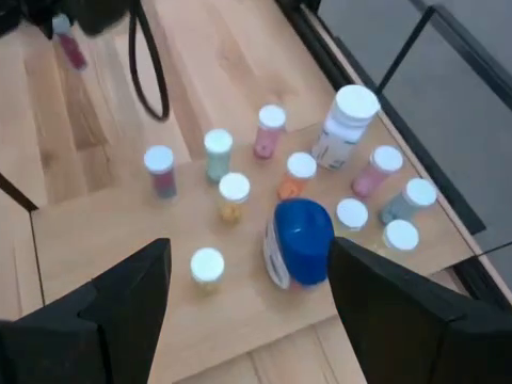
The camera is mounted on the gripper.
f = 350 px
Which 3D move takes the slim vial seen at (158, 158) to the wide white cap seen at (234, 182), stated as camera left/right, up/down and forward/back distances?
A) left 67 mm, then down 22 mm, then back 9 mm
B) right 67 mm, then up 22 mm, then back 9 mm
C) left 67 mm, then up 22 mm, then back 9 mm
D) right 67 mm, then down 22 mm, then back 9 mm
D) right 67 mm, then down 22 mm, then back 9 mm

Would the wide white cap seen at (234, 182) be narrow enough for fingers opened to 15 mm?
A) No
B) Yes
A) No

